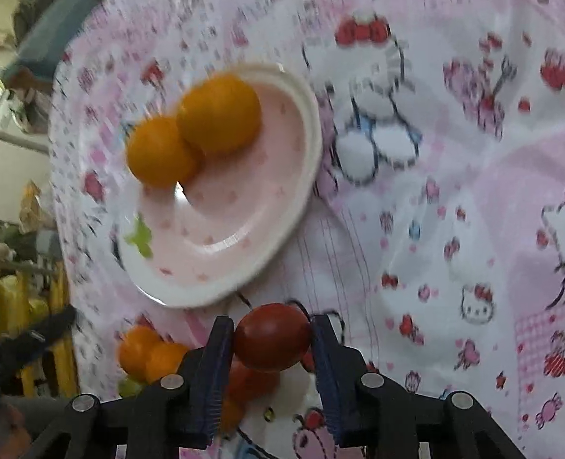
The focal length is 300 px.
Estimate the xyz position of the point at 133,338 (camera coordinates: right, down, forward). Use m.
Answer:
(-0.118, 0.085, 0.208)

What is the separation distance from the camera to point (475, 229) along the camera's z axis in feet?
0.405

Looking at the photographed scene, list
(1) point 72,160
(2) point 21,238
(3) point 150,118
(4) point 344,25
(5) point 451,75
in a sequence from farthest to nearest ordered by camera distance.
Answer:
(2) point 21,238
(1) point 72,160
(3) point 150,118
(4) point 344,25
(5) point 451,75

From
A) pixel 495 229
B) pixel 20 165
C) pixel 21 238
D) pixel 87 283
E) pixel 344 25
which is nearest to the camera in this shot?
pixel 495 229

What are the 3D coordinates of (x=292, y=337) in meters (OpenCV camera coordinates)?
(0.004, 0.041, 0.111)

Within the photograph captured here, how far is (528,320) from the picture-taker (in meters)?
0.093

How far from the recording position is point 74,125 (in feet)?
1.328

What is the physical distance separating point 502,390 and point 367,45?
210 millimetres

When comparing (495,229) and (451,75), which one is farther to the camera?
(451,75)

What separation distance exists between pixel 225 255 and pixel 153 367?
0.313 ft

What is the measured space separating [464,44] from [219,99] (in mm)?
165

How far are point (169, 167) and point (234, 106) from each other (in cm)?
7.3

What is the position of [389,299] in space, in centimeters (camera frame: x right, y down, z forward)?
(5.2, 3.4, 14.0)

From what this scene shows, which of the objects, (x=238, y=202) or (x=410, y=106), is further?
(x=238, y=202)

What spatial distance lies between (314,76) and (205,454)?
28.1cm

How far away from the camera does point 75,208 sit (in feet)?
1.045

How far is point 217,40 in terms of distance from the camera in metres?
0.274

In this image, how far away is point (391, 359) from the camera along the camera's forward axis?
129 millimetres

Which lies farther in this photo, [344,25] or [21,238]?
[21,238]

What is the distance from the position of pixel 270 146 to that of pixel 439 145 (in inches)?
4.56

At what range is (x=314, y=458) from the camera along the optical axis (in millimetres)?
128

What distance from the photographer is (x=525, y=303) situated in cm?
9.6

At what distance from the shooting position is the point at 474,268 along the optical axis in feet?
0.381
